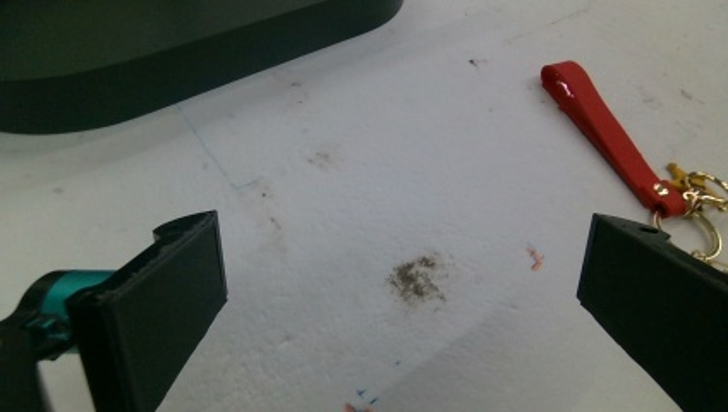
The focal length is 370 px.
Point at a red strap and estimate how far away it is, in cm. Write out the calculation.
Pixel: (567, 83)
Edges: (553, 66), (677, 215)
Apparent size = √((677 − 553)² + (215 − 66)²) = 194 px
Real size ≈ 10.5 cm
Distance from the camera = focal length × real size / apparent size = 370 × 10.5 / 194 = 20.0 cm
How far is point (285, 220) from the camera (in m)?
0.163
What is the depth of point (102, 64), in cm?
15.9
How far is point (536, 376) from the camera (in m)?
0.139
